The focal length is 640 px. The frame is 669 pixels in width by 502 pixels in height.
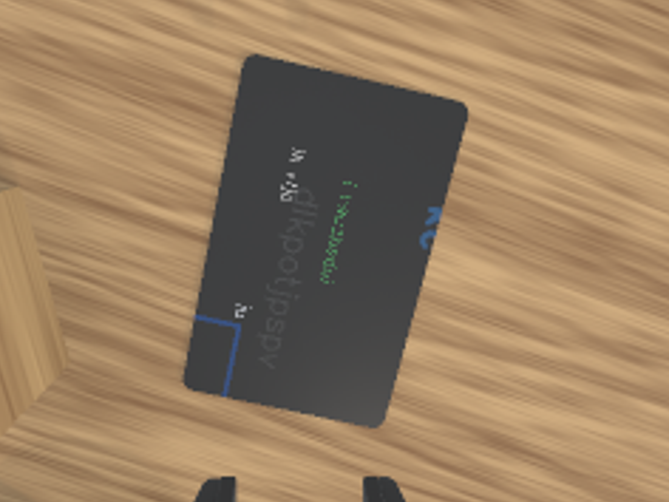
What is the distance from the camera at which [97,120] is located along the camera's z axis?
0.490ft

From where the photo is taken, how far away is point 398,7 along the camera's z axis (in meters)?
0.145

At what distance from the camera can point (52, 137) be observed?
0.492 ft

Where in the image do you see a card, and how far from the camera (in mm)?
(321, 239), 156 mm

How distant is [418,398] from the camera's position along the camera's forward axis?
168 mm

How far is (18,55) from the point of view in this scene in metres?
0.145

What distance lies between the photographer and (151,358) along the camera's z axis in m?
0.163

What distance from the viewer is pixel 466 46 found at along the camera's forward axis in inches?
5.82
